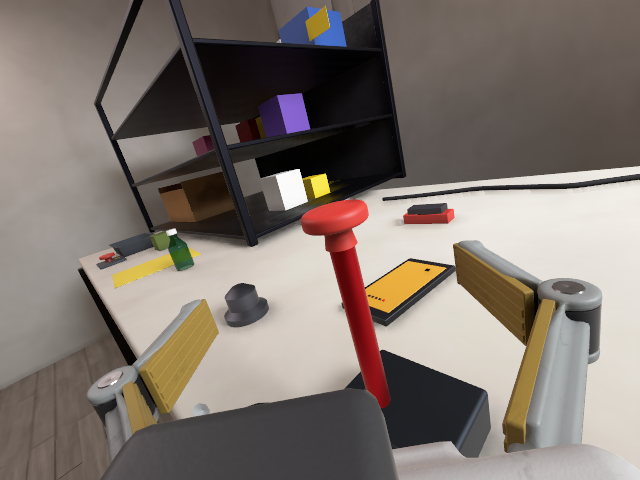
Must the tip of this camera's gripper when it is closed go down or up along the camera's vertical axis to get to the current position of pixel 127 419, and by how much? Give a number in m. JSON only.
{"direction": "down", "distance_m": 0.028}

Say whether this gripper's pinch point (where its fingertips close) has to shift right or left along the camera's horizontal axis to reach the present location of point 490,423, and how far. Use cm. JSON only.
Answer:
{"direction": "right", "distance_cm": 14.4}

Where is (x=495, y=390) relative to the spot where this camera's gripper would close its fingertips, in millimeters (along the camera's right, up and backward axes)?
(172, -123, -124)

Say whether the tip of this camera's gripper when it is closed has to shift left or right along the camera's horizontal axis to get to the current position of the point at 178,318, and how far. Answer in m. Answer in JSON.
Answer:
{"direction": "left", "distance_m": 0.080}

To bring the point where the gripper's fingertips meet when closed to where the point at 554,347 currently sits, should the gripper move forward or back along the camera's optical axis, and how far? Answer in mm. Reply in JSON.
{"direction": "back", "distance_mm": 91}

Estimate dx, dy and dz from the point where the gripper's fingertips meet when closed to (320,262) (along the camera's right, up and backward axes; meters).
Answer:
(-0.004, -0.028, -0.577)

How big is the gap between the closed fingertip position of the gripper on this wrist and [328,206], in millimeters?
57

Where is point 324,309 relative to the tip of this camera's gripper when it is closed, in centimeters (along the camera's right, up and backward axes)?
(0.3, -9.6, -35.3)

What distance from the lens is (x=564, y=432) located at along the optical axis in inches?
2.55

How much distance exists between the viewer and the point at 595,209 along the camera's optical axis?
0.64m

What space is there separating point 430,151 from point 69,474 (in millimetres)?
3161

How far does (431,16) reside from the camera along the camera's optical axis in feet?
7.59

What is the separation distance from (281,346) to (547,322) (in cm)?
40.9

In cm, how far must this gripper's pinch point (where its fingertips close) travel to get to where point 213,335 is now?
7.3

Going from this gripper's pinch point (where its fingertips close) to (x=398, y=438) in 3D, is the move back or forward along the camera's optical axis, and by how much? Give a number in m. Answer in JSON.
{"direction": "forward", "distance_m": 0.056}

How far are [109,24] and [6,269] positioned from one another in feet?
6.81

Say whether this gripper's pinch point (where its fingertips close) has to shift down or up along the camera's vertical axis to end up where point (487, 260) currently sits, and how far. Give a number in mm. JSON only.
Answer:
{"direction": "up", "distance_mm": 20}

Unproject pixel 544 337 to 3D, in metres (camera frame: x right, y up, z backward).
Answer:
(0.064, -0.028, -0.083)

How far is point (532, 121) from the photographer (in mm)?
2115

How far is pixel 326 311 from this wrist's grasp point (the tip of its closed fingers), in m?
0.36
